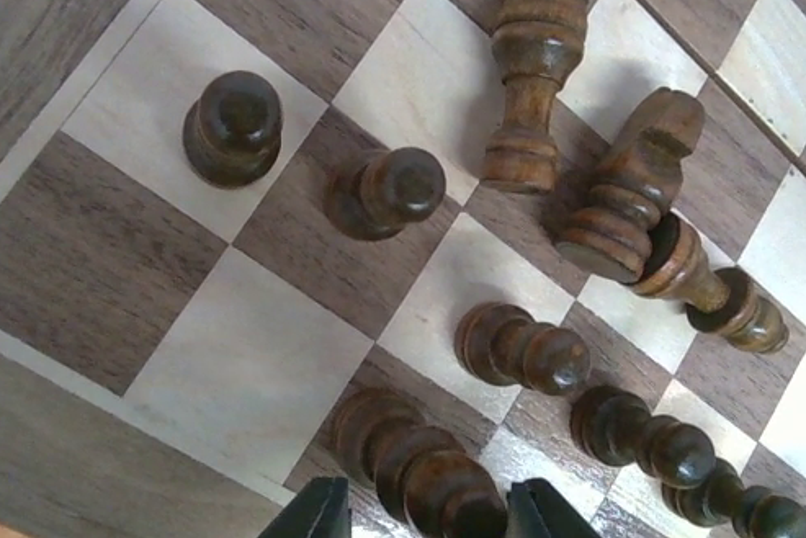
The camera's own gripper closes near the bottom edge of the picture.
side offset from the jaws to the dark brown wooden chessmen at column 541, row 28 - Right: 2 cm.
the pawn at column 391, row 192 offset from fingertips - Left: 1 cm, up: 5 cm, forward: 1 cm.
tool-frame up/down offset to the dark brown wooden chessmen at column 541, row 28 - Up: 7 cm.
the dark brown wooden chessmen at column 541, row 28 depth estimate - 11 cm.
